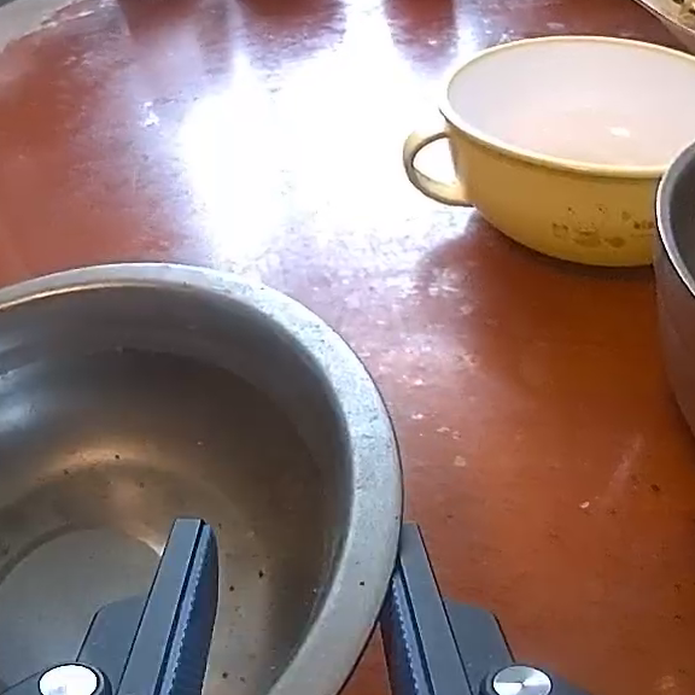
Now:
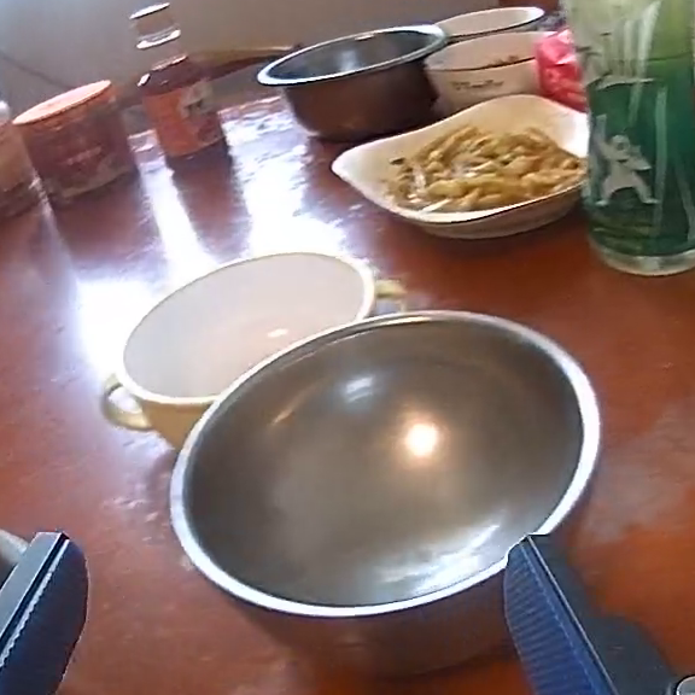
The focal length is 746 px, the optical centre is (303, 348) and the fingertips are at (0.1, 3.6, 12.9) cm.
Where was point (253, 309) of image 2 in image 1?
[590, 93]
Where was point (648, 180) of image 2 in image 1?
out of view
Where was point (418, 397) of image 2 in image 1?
out of view
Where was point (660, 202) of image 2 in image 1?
out of view
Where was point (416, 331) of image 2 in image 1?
out of view
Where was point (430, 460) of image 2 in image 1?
out of view
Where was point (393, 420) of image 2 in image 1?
out of view
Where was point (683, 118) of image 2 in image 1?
out of view
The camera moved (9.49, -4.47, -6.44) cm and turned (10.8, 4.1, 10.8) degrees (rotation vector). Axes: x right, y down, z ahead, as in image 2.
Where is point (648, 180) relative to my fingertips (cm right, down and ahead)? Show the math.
Match in image 1: out of view, so can't triangulate
Estimated depth ≈ 30.5 cm
Right of the camera ≈ 15.6 cm
Down from the camera ≈ -7.6 cm
Offset = (right, down, depth) − fingertips = (15.6, -7.6, 30.5) − (0.1, 3.6, 12.9) = (15.5, -11.2, 17.6) cm
Between the fingers? no
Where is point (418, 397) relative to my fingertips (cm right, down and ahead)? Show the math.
Match in image 1: out of view, so can't triangulate
Estimated depth ≈ 23.5 cm
Right of the camera = (x − centre x) × depth ÷ focal length = (418 − 303) × 23.5 ÷ 746 = 3.6 cm
Down from the camera = (y − centre y) × depth ÷ focal length = (397 − 348) × 23.5 ÷ 746 = 1.5 cm
Offset = (right, down, depth) − fingertips = (3.6, 1.5, 23.5) − (0.1, 3.6, 12.9) = (3.5, -2.1, 10.6) cm
Between the fingers? no
